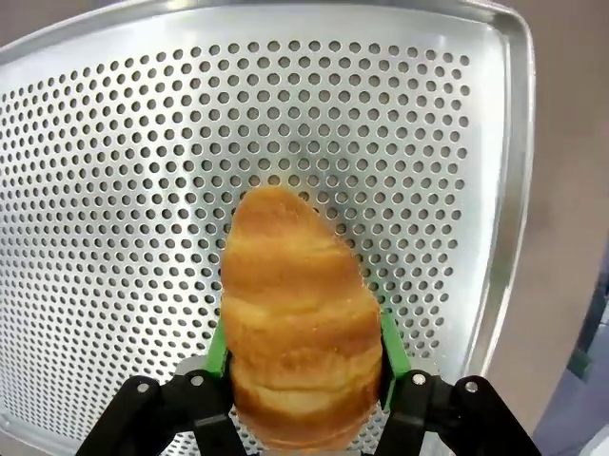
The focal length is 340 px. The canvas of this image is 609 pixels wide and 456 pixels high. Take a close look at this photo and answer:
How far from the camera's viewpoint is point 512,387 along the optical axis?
0.589 feet

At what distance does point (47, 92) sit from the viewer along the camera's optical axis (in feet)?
0.42

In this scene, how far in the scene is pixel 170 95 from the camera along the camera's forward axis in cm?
12.9

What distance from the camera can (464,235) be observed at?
0.15m

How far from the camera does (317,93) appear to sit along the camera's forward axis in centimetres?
13.0

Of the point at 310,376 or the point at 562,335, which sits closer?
the point at 310,376

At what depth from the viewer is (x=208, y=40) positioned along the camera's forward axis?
12.2 cm

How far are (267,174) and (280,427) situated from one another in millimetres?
97

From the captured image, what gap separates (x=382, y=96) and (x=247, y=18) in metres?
0.06

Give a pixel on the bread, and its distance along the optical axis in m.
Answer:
(300, 332), 0.099 m

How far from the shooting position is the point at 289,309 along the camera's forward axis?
0.10m

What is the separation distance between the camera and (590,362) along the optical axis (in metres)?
0.56

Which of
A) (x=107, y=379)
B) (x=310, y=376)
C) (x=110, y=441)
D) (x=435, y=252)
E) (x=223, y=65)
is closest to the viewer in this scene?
(x=110, y=441)

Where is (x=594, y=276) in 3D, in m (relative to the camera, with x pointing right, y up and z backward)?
(0.177, -0.026, -0.157)

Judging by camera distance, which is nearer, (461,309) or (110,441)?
(110,441)

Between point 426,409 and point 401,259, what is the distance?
0.256ft

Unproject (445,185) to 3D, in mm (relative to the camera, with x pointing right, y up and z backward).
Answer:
(62, 22, -143)

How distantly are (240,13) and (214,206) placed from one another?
8.3 cm
